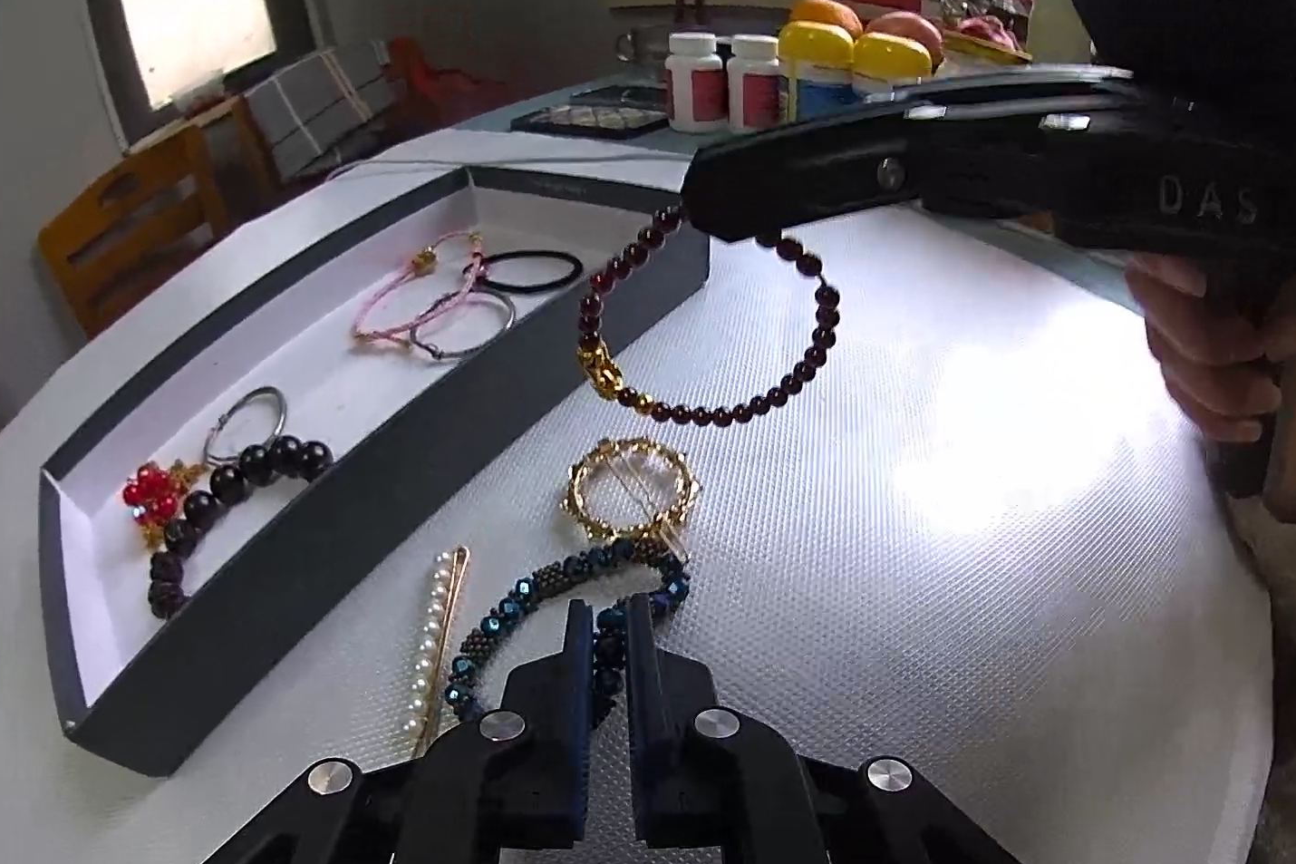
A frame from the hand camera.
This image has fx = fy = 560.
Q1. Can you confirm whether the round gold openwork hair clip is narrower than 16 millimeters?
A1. No

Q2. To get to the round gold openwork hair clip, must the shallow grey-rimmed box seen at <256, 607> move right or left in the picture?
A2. Right

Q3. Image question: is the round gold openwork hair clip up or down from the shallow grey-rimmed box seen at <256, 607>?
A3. Up

